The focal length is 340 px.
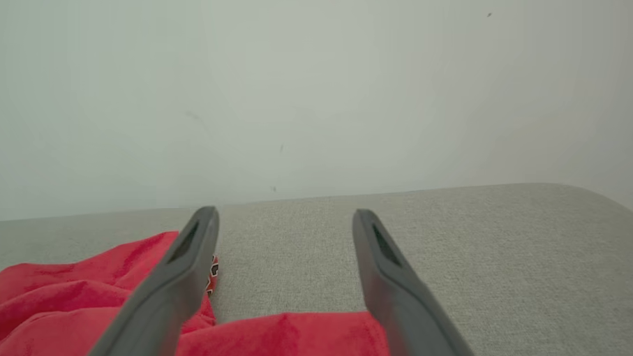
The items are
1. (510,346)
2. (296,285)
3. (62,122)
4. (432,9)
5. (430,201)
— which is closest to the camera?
(510,346)

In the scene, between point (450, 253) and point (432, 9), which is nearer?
point (450, 253)

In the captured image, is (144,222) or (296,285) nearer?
(296,285)

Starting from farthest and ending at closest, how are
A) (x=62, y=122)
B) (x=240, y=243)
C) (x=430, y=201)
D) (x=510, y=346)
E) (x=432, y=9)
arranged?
1. (x=62, y=122)
2. (x=432, y=9)
3. (x=430, y=201)
4. (x=240, y=243)
5. (x=510, y=346)

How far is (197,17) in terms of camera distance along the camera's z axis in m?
0.569

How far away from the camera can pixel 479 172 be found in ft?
2.240

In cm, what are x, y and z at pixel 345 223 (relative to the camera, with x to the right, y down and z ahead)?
(3.0, 4.9, 37.3)

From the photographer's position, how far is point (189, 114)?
0.642m

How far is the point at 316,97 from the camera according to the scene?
0.625 meters

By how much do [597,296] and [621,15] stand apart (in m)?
0.536

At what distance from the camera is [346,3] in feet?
1.832

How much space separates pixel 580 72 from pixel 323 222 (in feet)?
1.768

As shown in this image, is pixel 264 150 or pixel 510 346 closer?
pixel 510 346

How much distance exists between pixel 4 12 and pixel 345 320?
79.7cm

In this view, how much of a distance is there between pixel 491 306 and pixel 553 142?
52.6cm

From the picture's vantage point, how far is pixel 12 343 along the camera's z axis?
182 millimetres

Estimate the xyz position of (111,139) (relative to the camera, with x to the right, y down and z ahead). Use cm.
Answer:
(-42.3, -7.7, 66.7)

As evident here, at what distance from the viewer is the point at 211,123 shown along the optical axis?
64.9cm

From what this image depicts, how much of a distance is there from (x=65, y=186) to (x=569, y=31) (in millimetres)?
1014

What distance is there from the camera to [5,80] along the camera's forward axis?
617mm

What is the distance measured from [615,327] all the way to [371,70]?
476mm

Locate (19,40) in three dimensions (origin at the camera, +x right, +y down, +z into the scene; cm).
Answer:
(-56.5, -26.1, 58.5)

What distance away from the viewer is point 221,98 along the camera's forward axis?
62.7 centimetres
